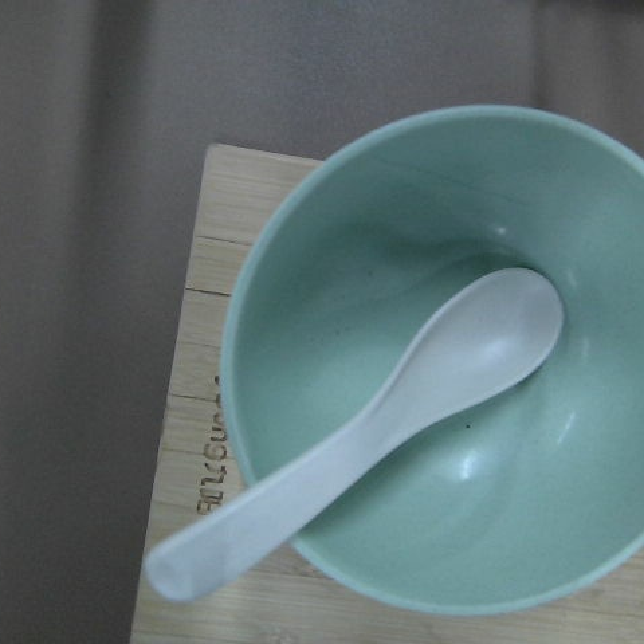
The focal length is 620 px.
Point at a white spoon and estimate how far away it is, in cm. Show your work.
Position in the image: (495, 332)
Endpoints: (154, 588), (553, 288)
Apparent size = √((553 - 154)² + (588 - 288)²) = 499 px
Physical size ≈ 14.7 cm
Distance = focal length · physical size / apparent size = 620 · 14.7 / 499 = 18.3 cm
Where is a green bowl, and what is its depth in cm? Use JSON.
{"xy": [515, 502], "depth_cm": 20.1}
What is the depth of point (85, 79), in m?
0.27
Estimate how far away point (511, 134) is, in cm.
15.7
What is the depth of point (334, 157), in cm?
15.1
